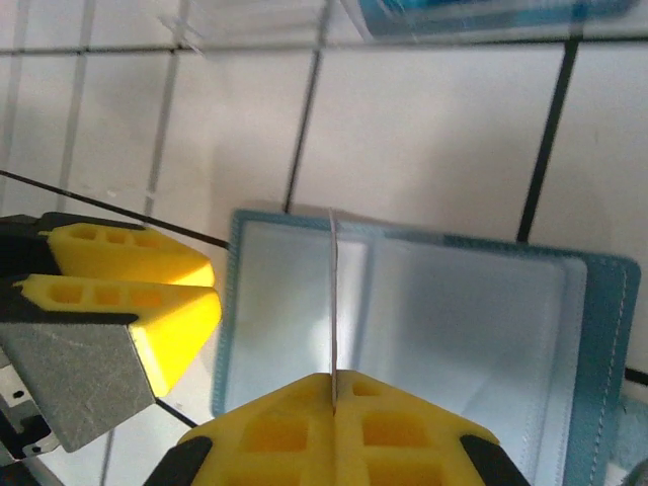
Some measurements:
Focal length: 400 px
Of the card holder at (456, 334) and the spot at (177, 390), the more remote from the camera is the spot at (177, 390).
The depth of the spot at (610, 161) is 0.124 m.
The camera's distance to the spot at (558, 179) comes out to 0.131 m.
The depth of the spot at (164, 308) is 0.135 m.
The Euclidean distance from the card holder at (456, 334) to the spot at (610, 161) measures 0.073 m.
Along the camera's viewing axis, the spot at (244, 147) is 0.200 m out.
